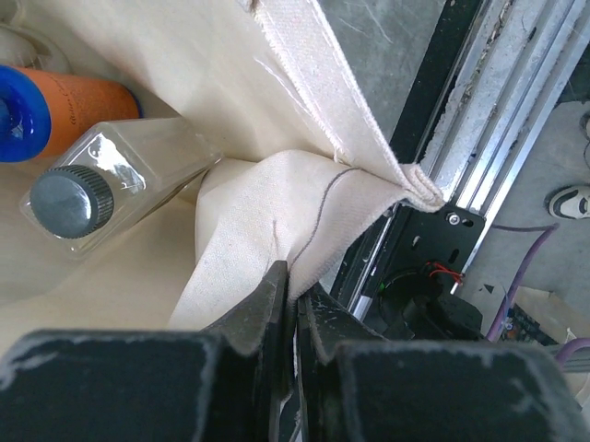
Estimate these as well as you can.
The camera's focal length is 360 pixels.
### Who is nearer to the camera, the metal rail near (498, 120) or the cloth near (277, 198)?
the cloth

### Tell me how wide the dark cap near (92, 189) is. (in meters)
0.036 meters

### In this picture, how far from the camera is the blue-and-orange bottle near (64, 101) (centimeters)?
22.5 centimeters

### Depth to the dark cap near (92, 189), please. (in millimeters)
169 millimeters

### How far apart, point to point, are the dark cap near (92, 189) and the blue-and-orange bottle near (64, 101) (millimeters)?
97 millimeters

